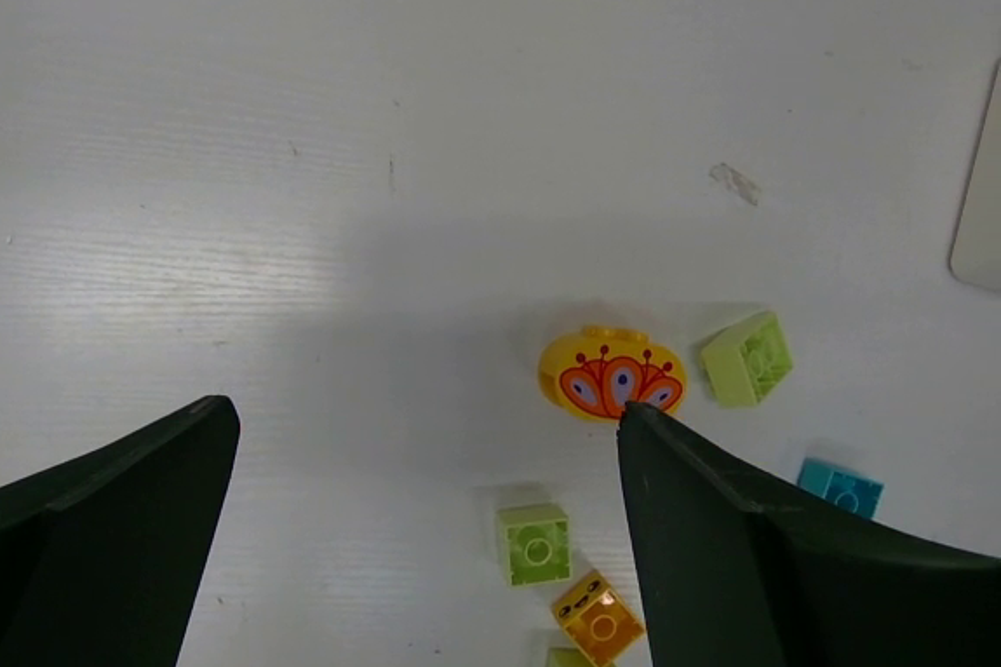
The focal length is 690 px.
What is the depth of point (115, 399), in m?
0.313
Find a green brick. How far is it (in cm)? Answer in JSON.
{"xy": [535, 549], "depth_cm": 32.6}
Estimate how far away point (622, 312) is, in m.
0.341
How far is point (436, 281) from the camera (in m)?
0.328
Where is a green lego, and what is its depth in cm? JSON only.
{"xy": [747, 359], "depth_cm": 32.2}
